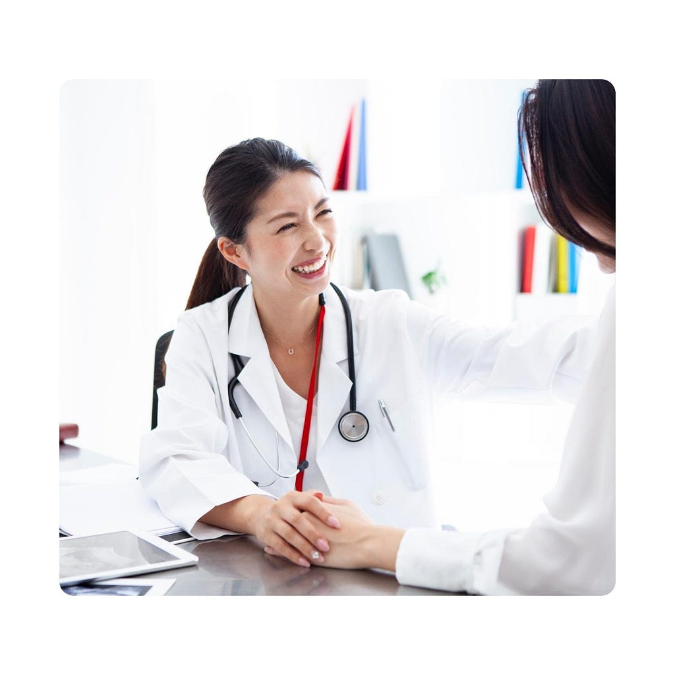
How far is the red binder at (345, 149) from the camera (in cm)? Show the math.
Endpoints: (355, 109), (336, 191)
Real size ~ 26.6 cm
Apparent size = sqrt((355 - 336)**2 + (191 - 109)**2) = 84 px
Focal length ~ 720 px
Depth = focal length * real size / apparent size = 720 * 26.6 / 84 = 228.0 cm
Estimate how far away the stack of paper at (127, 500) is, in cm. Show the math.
Endpoints: (60, 527), (180, 529)
Real size ~ 20.3 cm
Apparent size = sqrt((180 - 60)**2 + (529 - 527)**2) = 120 px
Depth = focal length * real size / apparent size = 720 * 20.3 / 120 = 121.8 cm
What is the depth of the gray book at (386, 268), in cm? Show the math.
Endpoints: (364, 235), (410, 296)
Real size ~ 25.1 cm
Apparent size = sqrt((410 - 364)**2 + (296 - 235)**2) = 76 px
Depth = focal length * real size / apparent size = 720 * 25.1 / 76 = 237.8 cm
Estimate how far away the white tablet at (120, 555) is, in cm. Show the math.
Endpoints: (59, 576), (197, 557)
Real size ~ 18.2 cm
Apparent size = sqrt((197 - 59)**2 + (576 - 557)**2) = 139 px
Depth = focal length * real size / apparent size = 720 * 18.2 / 139 = 94.3 cm
